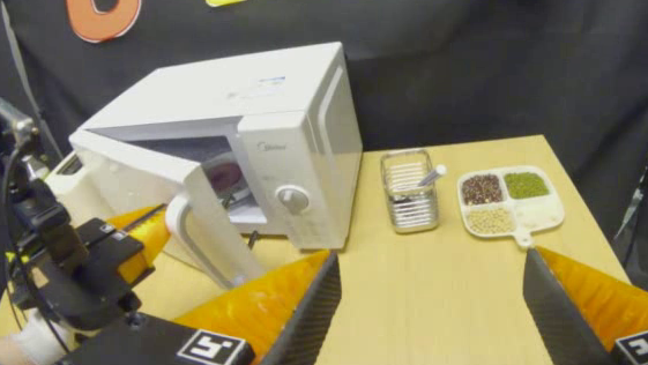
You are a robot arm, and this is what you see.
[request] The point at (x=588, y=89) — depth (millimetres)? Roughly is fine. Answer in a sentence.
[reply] It's roughly 662 millimeters from the lens.
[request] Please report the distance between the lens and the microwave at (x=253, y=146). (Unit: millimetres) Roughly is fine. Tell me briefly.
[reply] Looks like 435 millimeters.
